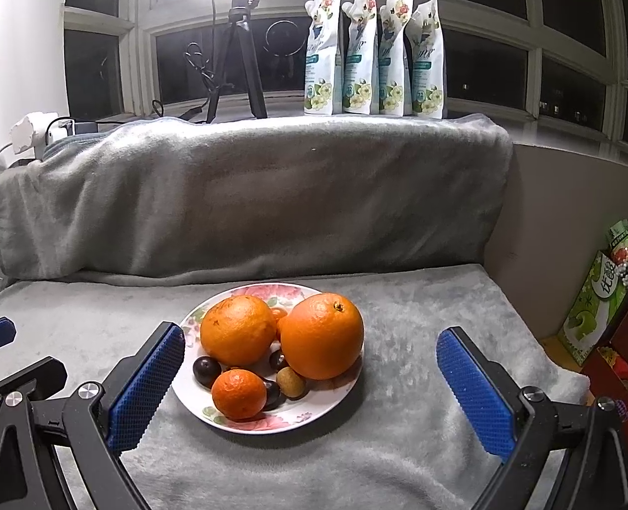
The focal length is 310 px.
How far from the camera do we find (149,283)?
0.387 meters

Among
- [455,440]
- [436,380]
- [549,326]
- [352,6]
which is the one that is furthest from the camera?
[549,326]

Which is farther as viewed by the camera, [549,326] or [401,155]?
[549,326]

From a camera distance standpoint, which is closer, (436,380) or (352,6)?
(436,380)

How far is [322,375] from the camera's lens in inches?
8.68

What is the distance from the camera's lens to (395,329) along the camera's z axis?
0.310 metres

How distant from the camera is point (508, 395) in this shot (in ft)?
0.224

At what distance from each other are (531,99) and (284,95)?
1.059m

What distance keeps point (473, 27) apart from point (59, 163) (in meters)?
1.321

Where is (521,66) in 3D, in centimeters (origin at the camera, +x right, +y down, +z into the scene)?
(89.7, -79.0, 89.5)

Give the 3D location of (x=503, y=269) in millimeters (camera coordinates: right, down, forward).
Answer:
(316, 27, 440)

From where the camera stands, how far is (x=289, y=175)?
334mm

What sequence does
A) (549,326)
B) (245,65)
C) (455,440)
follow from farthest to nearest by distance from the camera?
(549,326) > (245,65) > (455,440)

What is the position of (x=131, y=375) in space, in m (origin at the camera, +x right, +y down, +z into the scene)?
(-0.055, 0.037, 0.075)

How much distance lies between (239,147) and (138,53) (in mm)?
931

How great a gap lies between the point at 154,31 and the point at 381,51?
0.887 m

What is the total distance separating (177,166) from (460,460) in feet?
1.292

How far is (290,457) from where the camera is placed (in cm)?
19.6

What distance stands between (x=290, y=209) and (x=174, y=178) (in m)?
0.142

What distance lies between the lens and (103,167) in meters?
0.306

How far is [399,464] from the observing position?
179mm

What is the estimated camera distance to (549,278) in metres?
0.464

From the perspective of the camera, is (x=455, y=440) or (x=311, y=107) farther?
(x=311, y=107)
